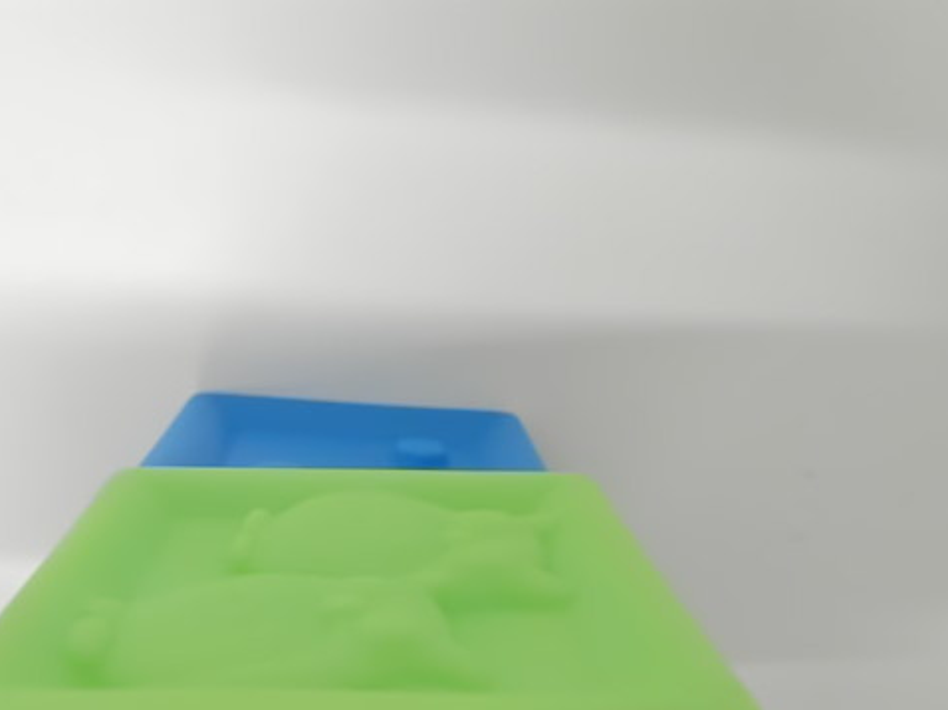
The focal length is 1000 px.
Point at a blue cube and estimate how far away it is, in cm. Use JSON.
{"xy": [221, 427], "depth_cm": 14.6}
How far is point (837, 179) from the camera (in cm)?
15.3
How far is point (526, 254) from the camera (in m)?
0.156
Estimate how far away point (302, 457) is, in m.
0.133
